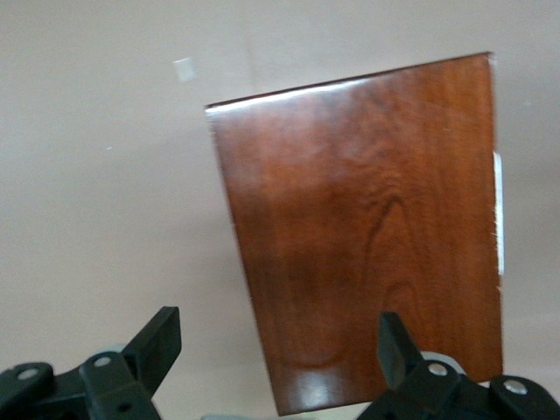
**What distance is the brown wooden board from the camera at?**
The brown wooden board sits about 12.6 in away.

